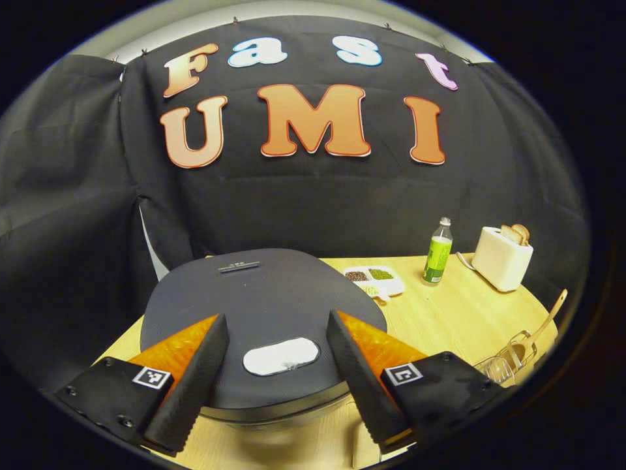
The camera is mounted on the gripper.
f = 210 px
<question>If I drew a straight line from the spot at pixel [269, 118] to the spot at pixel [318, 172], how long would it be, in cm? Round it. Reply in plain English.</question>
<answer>Looks like 28 cm.</answer>
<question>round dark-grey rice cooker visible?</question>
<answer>Yes</answer>
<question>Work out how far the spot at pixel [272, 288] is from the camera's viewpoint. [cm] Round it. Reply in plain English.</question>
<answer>I'd estimate 21 cm.</answer>
